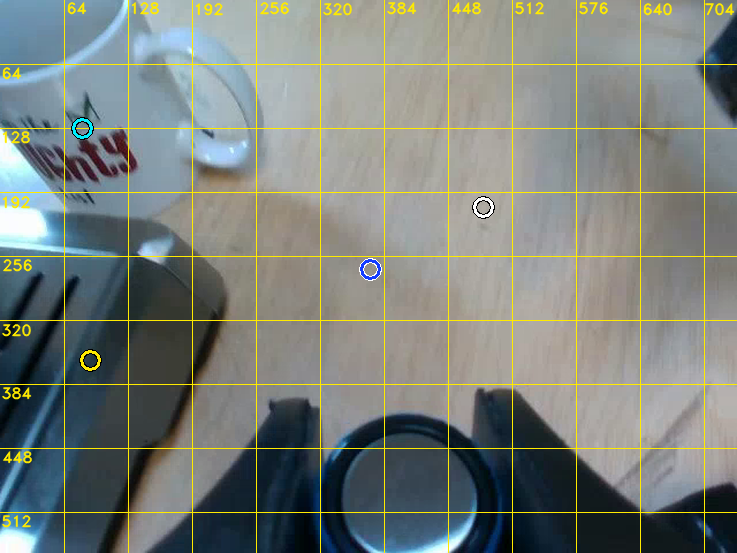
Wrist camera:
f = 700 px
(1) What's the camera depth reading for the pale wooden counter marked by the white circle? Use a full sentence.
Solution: The camera sees the pale wooden counter marked by the white circle at a depth of 32.9 centimetres.
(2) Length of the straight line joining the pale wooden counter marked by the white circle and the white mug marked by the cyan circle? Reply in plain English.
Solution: Straight-line distance, the pale wooden counter marked by the white circle to the white mug marked by the cyan circle: 18.1 centimetres.
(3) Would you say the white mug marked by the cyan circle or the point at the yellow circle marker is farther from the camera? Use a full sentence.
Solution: Between the point at the yellow circle marker and the white mug marked by the cyan circle, the one that lies farther from the camera is the white mug marked by the cyan circle.
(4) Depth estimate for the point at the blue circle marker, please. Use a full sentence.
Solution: Seen from the camera, the point at the blue circle marker lies at a depth of 31.9 centimetres.
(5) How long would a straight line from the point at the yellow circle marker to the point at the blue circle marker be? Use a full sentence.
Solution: The point at the blue circle marker lies at a distance from the point at the yellow circle marker of about 12.6 centimetres.
